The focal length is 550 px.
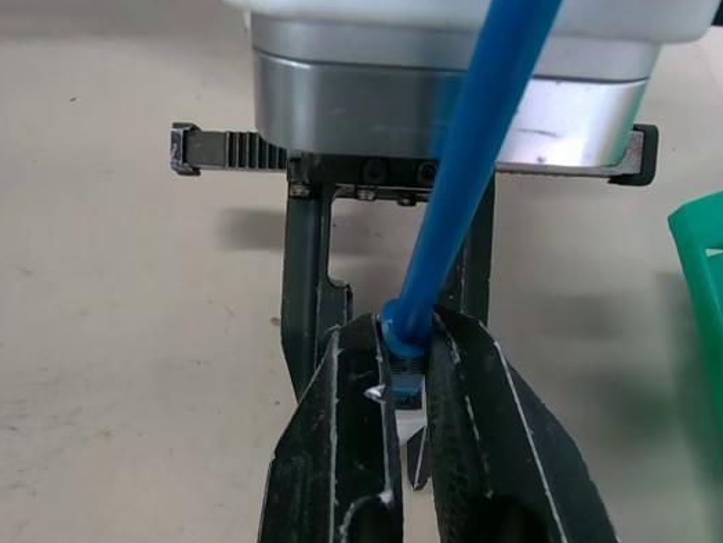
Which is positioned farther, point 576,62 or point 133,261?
point 133,261

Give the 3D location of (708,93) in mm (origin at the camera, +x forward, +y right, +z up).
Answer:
(211, 134, 69)

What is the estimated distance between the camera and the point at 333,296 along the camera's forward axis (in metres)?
0.122

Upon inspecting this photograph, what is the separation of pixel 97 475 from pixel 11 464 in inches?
0.79

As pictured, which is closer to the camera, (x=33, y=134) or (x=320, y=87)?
(x=320, y=87)

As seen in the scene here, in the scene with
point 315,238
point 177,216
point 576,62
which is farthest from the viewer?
point 177,216

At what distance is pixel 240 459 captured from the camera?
132 mm

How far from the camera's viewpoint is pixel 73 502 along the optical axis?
12.4 centimetres

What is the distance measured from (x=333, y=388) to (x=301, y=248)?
2.13 inches

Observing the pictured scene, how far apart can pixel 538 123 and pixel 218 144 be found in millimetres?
77

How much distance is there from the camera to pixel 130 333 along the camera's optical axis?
141 millimetres

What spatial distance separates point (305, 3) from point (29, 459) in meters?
0.122

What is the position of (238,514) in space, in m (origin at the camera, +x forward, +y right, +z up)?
(0.127, -0.029, -0.057)

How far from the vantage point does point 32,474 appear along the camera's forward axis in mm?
125

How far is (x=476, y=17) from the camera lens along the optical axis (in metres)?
0.065

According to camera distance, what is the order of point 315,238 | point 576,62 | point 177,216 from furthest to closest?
point 177,216 > point 315,238 > point 576,62

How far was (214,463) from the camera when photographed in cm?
13.1

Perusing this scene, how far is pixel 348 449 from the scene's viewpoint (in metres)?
0.062

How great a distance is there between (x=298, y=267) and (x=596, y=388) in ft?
0.299

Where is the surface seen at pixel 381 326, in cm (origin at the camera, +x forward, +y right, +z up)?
(8.7, 0.3, -0.9)

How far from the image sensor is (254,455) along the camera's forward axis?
13.3 cm

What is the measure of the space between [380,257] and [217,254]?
0.046 m

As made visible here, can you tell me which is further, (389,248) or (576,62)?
(389,248)
